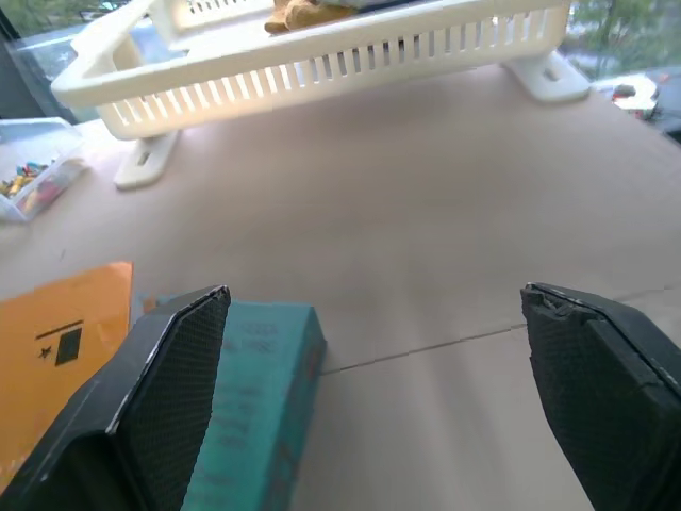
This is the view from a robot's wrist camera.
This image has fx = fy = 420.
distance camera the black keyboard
Not visible.
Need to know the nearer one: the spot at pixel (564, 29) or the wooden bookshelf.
Not visible.
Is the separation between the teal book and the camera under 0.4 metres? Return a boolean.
True
